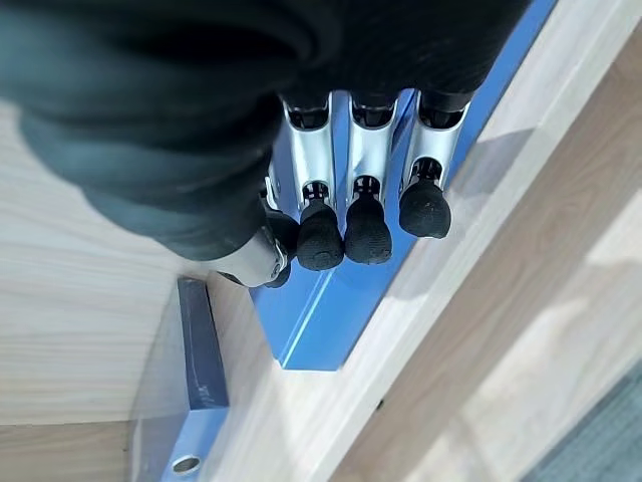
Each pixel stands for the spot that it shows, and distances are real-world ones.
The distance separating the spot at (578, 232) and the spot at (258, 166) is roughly 54.0 centimeters.
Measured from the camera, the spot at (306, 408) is 21.3 centimeters away.
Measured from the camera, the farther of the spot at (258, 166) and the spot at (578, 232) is the spot at (578, 232).
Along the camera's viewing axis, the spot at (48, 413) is 46.0 centimeters out.
